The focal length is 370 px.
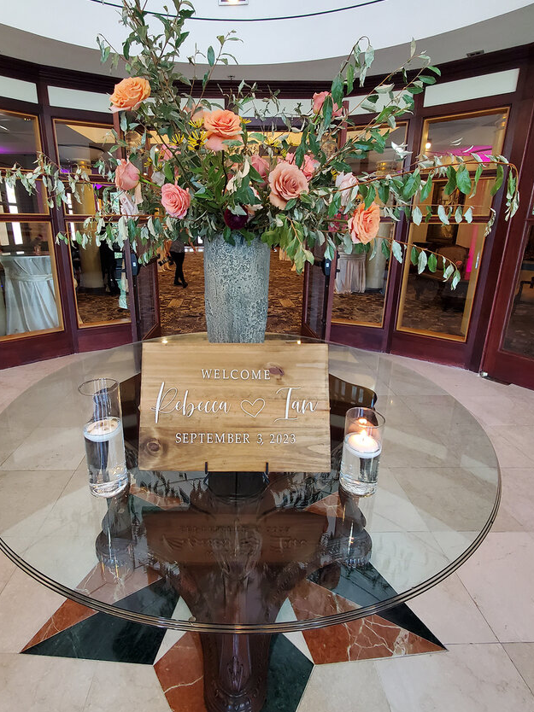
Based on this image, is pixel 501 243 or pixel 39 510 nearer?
pixel 39 510

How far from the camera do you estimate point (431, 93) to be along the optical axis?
313 centimetres

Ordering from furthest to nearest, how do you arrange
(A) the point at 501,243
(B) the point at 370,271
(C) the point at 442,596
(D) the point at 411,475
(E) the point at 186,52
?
(B) the point at 370,271
(A) the point at 501,243
(E) the point at 186,52
(C) the point at 442,596
(D) the point at 411,475

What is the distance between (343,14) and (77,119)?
231 cm

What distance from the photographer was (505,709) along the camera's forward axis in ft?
4.00

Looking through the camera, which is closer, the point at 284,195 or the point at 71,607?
the point at 284,195

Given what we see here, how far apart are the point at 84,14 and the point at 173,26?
90.3 inches

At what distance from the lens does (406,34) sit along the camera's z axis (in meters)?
2.34

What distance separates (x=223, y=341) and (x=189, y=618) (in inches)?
25.6

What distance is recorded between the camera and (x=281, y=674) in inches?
49.2

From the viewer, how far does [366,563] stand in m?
0.87

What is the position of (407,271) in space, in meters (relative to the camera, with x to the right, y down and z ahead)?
(1.35, -0.84, 3.67)

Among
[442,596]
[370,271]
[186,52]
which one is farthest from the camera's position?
[370,271]

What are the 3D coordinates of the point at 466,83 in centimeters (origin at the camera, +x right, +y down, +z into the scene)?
(161, -223, 298)

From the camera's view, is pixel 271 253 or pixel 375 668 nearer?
pixel 271 253

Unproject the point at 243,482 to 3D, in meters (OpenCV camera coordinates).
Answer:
(-0.07, 0.34, 1.06)

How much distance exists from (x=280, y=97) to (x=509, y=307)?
2.68 metres

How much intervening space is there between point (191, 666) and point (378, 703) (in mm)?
560

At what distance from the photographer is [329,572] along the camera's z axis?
0.85 metres

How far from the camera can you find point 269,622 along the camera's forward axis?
70cm

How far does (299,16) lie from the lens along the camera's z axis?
245 centimetres

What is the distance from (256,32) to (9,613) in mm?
3560

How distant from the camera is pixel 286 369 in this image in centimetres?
92
